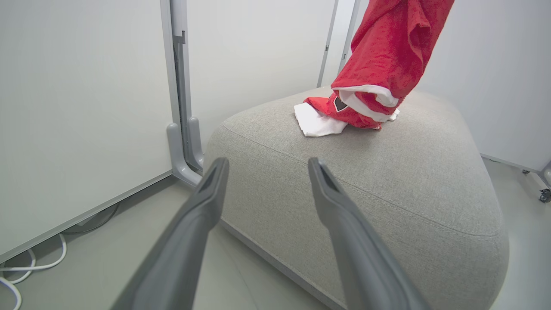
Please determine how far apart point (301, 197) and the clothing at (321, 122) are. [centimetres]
Roughly 16.2 centimeters
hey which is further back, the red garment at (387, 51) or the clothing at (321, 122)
The clothing
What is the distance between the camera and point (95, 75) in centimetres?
Roughly 43.9 centimeters
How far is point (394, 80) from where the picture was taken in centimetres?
Roughly 28.9 centimeters
